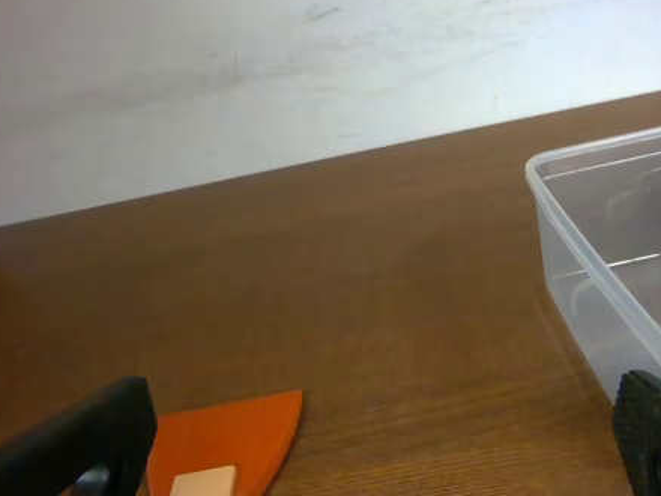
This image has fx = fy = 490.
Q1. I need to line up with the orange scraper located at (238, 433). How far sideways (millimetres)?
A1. 88 mm left

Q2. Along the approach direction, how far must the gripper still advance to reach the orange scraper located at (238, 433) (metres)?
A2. 0.132 m

